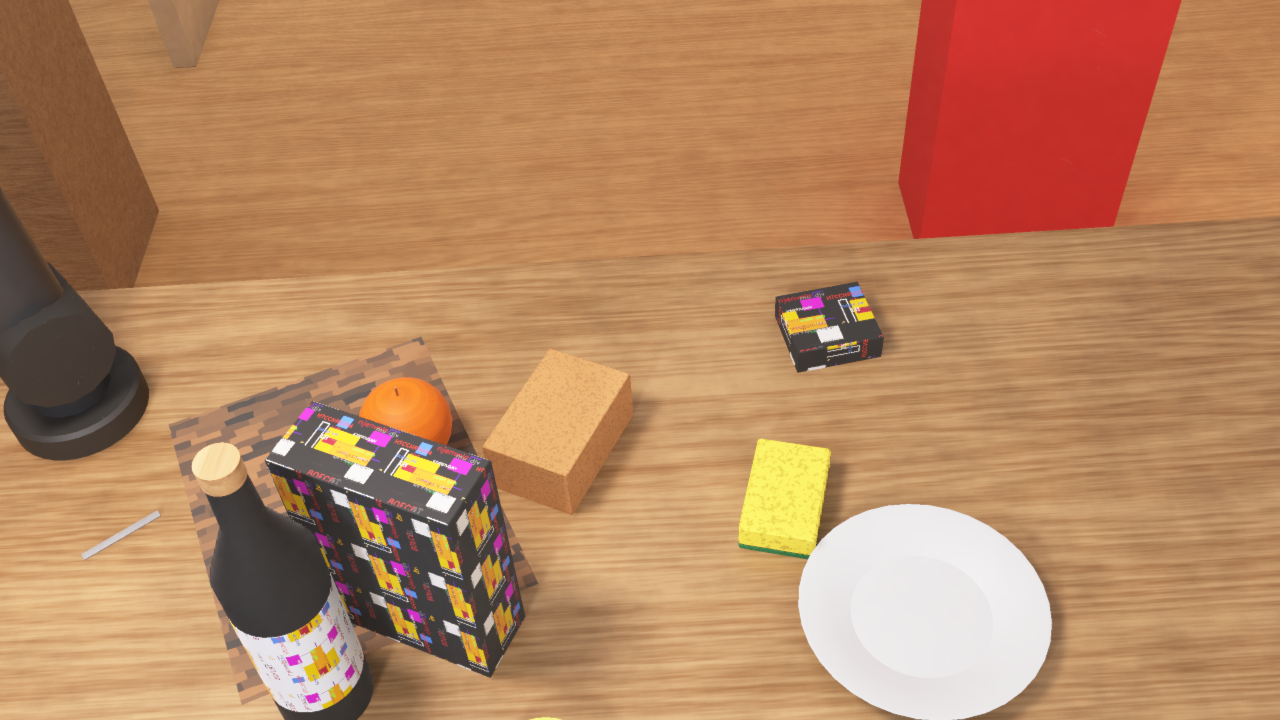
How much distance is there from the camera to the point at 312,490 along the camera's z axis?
912 millimetres

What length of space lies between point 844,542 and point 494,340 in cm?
41.6

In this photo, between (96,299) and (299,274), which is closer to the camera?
(96,299)

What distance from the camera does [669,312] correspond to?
4.230 feet

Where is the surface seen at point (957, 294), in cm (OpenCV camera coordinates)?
(32.3, -6.7, 128.6)

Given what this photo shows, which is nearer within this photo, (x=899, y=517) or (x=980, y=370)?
(x=899, y=517)

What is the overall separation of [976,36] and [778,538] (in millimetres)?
1458

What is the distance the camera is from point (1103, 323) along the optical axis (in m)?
1.25

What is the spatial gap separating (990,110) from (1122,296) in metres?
1.17

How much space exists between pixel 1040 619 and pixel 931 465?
0.594 ft

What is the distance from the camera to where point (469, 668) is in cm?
102.3

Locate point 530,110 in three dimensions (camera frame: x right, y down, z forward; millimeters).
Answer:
(-262, -597, 3030)

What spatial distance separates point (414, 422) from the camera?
111.7cm

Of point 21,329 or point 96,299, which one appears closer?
point 21,329

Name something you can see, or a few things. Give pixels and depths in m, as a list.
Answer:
- plate (925,612): 1.036 m

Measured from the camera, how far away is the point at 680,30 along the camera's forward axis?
10.593ft

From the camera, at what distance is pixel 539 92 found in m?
3.08

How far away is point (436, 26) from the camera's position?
329.7 centimetres
